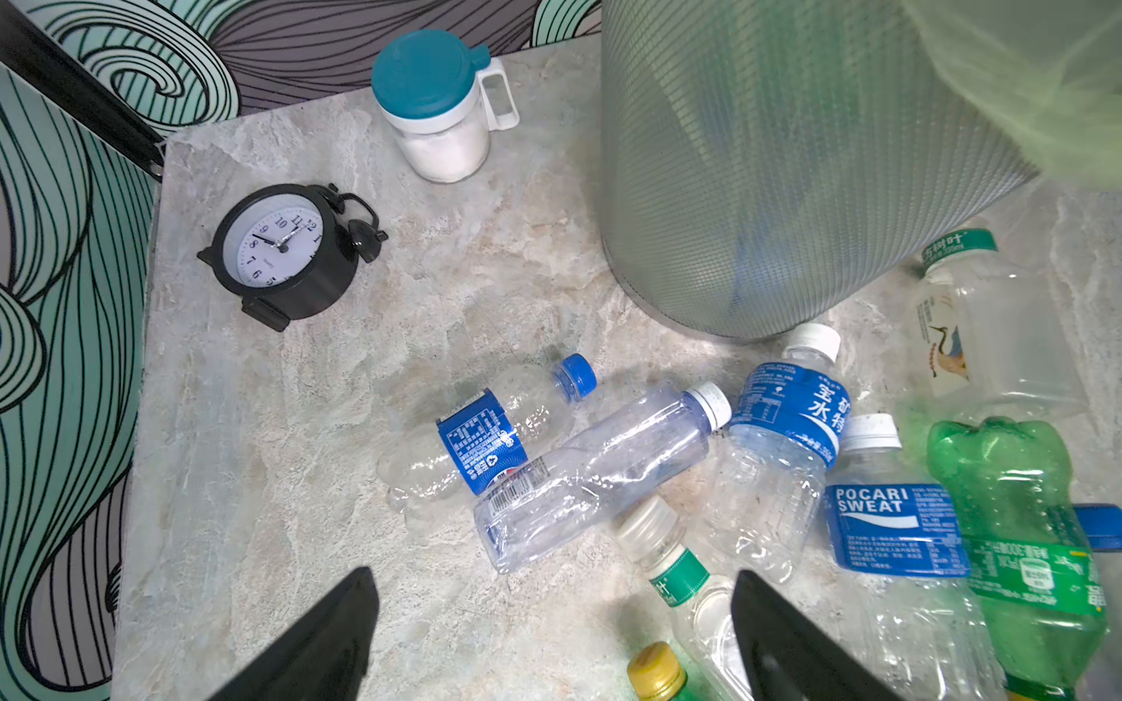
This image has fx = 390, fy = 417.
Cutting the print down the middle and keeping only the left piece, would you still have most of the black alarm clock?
yes
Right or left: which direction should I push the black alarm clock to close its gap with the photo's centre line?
right
